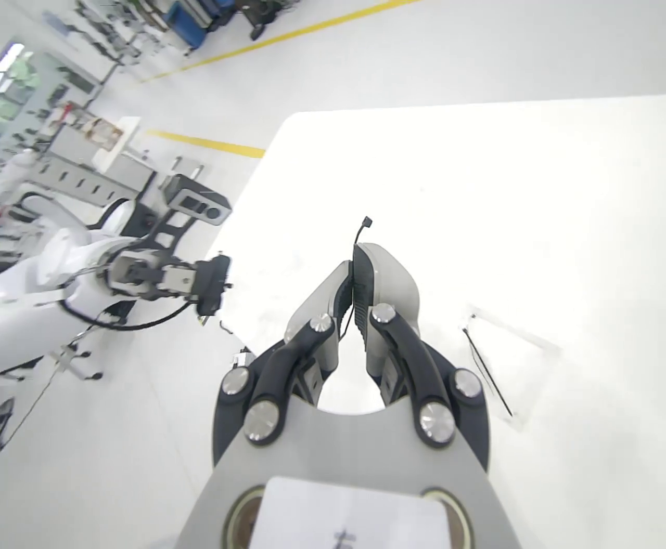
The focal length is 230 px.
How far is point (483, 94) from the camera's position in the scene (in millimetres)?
1215

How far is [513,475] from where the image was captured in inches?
9.45

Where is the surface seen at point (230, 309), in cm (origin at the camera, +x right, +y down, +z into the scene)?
(-28.3, 12.2, 53.2)

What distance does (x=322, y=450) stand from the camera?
5.2 centimetres

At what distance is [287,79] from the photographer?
2313 mm

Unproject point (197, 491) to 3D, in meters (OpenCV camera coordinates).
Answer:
(-0.834, 1.262, 1.242)

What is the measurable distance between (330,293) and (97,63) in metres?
8.334

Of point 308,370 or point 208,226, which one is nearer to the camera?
point 308,370

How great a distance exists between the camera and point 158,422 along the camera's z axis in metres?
1.562

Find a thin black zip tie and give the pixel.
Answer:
[367, 222]

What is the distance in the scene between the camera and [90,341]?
239.9cm

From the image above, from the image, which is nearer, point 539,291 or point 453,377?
point 453,377

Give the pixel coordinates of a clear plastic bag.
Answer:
(525, 340)

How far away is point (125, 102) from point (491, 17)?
21.915 ft

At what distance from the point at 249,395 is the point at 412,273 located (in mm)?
321

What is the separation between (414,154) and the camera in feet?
1.429

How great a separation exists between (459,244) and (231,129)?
3018 mm

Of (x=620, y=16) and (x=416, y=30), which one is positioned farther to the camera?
(x=416, y=30)

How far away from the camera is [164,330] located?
6.187 feet
